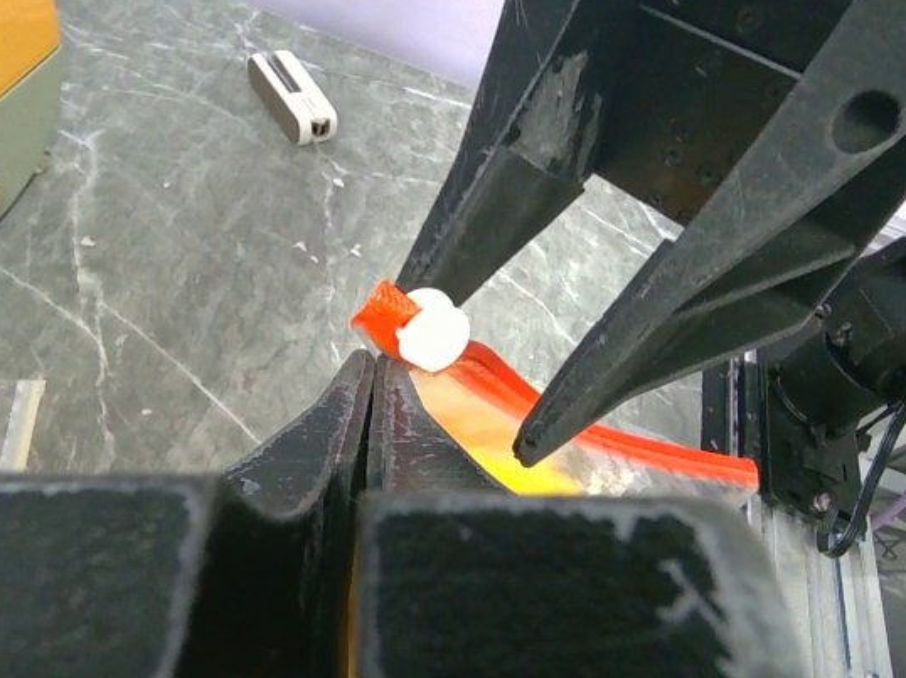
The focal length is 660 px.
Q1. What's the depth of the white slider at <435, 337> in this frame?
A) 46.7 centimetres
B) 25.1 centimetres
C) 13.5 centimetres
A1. C) 13.5 centimetres

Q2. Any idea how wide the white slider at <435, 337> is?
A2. 1.3 centimetres

